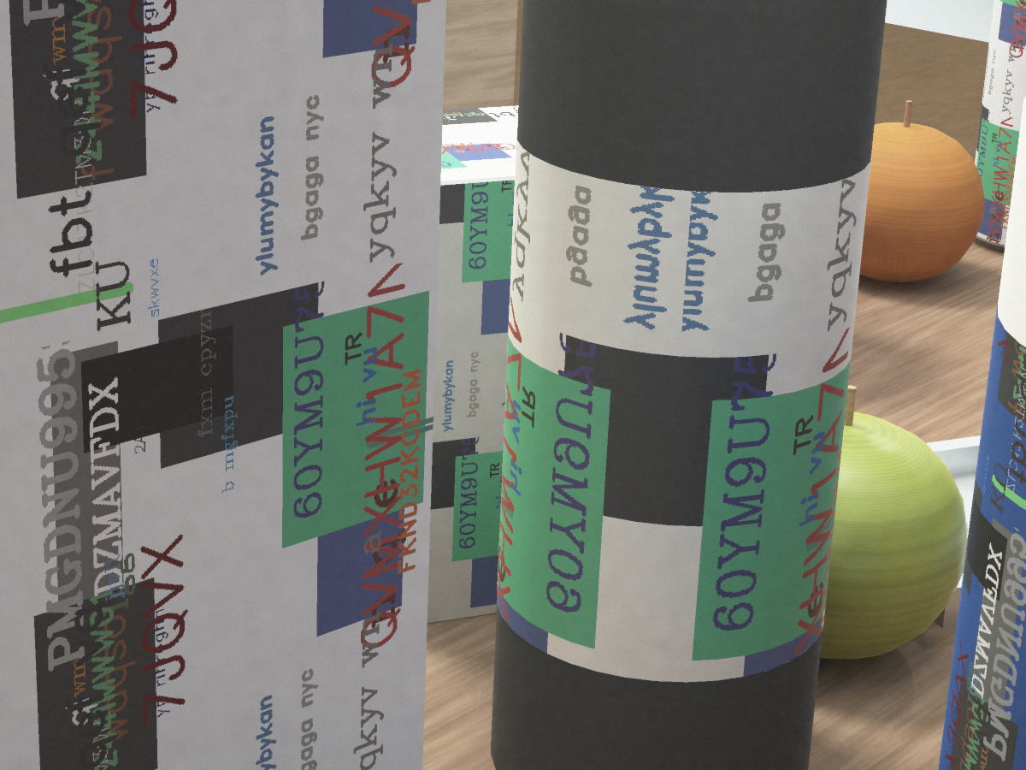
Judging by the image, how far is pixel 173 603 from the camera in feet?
1.01

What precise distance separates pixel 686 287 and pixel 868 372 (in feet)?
1.13

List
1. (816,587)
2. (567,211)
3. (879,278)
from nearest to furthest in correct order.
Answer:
(567,211)
(816,587)
(879,278)

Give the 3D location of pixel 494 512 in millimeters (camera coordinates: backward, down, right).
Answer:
(-582, 33, -5)

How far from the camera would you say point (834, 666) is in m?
0.57

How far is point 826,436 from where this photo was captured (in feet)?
1.56

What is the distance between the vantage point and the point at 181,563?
30.7 cm

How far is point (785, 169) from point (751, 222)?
0.041 ft

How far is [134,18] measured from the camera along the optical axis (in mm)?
276

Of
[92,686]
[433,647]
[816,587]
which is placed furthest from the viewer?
[433,647]

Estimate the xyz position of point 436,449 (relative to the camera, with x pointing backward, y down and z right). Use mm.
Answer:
(-569, 17, -20)

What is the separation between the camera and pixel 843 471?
549 millimetres

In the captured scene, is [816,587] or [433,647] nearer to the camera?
[816,587]

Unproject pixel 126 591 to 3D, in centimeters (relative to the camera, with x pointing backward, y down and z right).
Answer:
(-30.2, 2.8, -5.3)

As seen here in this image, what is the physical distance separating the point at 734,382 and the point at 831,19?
0.08 metres

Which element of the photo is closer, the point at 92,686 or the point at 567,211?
the point at 92,686

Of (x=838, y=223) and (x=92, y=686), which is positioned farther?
(x=838, y=223)

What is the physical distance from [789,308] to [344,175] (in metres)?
0.17

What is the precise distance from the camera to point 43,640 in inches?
11.59

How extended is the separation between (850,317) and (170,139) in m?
0.22

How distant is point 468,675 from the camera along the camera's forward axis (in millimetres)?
562

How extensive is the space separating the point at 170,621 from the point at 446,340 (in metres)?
0.26

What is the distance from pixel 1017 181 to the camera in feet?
1.20
